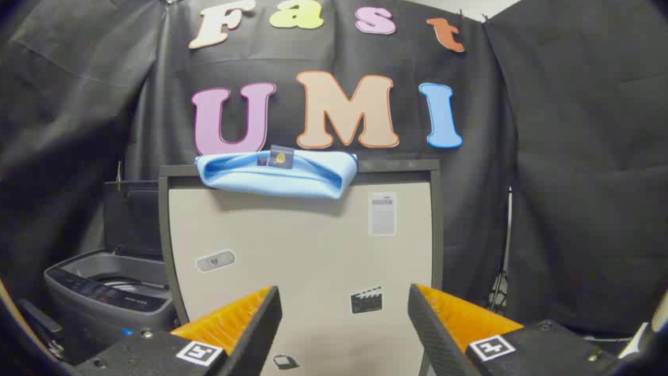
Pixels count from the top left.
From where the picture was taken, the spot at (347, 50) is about 66.7 centimetres away.
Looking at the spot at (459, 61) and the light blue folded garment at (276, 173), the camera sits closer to the light blue folded garment at (276, 173).
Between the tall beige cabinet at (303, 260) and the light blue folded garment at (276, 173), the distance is 10.5 centimetres.
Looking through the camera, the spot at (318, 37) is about 66.1 centimetres away.
